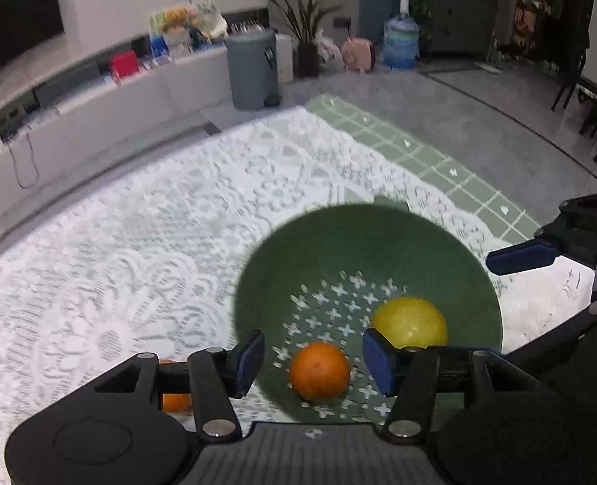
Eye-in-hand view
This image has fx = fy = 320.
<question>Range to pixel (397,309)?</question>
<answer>24.0 cm</answer>
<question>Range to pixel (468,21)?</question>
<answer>209.0 cm</answer>
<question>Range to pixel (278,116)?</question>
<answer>57.3 cm</answer>
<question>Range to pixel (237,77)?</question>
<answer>142.6 cm</answer>
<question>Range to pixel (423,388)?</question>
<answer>7.3 cm</answer>
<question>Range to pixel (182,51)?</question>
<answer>140.0 cm</answer>
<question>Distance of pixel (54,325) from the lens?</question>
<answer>28.6 cm</answer>
